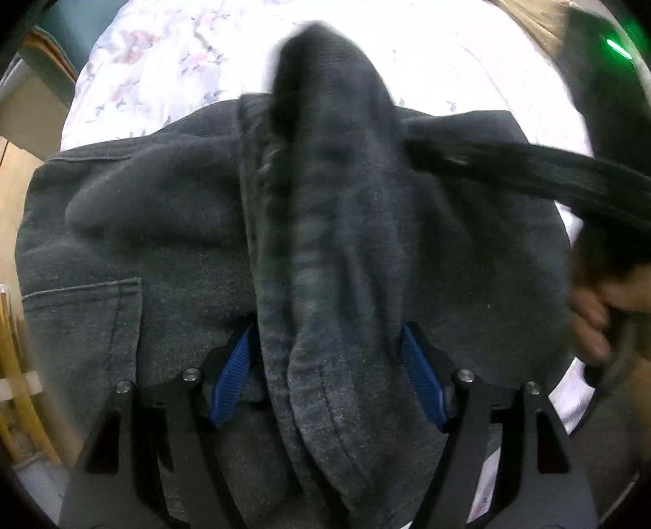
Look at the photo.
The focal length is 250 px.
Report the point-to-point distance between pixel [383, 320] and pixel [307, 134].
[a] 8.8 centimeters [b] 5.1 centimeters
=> a
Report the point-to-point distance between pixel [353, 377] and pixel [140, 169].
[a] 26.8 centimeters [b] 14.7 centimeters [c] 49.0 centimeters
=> b
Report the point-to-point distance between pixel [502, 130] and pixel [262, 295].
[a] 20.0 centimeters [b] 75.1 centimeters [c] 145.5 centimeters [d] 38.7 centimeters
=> a
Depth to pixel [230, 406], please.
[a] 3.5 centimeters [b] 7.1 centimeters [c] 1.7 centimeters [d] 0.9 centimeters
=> b
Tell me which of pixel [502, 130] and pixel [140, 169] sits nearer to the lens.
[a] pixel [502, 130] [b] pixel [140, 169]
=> b
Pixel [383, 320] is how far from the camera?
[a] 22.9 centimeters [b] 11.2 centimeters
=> b
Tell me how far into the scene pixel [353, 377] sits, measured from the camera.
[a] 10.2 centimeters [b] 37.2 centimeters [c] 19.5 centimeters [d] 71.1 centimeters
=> a
